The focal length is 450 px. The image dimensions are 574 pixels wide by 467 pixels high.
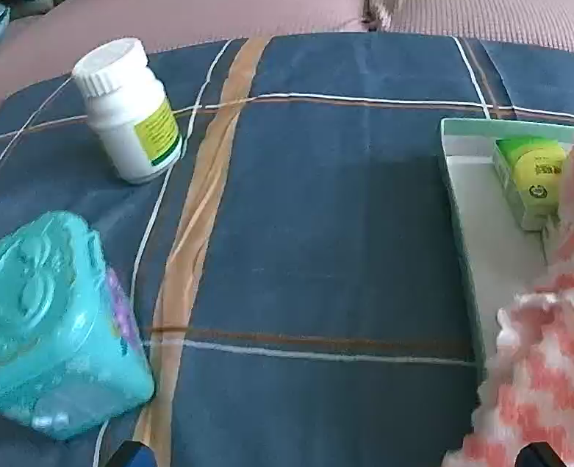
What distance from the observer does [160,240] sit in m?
0.279

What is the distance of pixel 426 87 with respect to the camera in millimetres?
349

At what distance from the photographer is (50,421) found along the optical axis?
0.178 m

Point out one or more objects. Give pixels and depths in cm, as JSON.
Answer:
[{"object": "turquoise moulded plastic box", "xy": [48, 323], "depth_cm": 15.2}, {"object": "white plastic pill bottle", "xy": [129, 120], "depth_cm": 28.6}]

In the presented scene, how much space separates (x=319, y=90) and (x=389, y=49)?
101 millimetres

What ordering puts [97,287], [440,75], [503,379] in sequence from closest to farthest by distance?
1. [503,379]
2. [97,287]
3. [440,75]

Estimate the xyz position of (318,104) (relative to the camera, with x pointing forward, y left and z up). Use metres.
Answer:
(0.344, -0.023, 0.101)

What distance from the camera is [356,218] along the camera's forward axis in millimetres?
265

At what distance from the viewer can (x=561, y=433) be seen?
122 mm

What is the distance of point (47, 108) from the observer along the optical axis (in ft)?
1.410

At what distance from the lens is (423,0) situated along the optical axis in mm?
520

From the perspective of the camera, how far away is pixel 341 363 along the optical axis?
0.674ft

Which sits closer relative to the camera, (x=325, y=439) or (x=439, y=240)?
(x=325, y=439)

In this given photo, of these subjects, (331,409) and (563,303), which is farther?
(331,409)

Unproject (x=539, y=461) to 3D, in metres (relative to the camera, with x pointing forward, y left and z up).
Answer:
(0.081, -0.057, -0.050)

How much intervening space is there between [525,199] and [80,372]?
9.37 inches

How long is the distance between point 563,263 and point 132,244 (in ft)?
0.800

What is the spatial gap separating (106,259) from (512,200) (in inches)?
9.99
